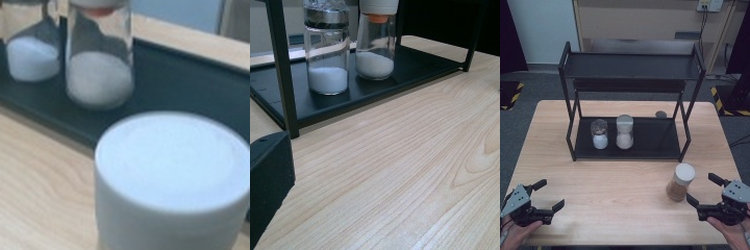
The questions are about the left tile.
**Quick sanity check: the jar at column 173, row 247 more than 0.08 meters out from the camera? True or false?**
True

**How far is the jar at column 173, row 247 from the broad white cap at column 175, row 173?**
The 3D distance between the jar at column 173, row 247 and the broad white cap at column 175, row 173 comes to 0.027 meters.

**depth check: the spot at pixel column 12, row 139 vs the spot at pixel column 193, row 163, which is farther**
Looking at the spot at pixel column 12, row 139 and the spot at pixel column 193, row 163, the one further back is the spot at pixel column 12, row 139.

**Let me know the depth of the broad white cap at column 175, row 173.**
In this image, the depth of the broad white cap at column 175, row 173 is roughly 0.163 meters.

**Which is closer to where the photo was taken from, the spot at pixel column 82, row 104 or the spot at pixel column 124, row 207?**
For the spot at pixel column 82, row 104 versus the spot at pixel column 124, row 207, closer to the camera is the spot at pixel column 124, row 207.

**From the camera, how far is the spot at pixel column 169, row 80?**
The estimated depth of the spot at pixel column 169, row 80 from the camera is 0.514 meters.

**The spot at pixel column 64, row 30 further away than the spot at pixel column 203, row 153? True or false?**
True

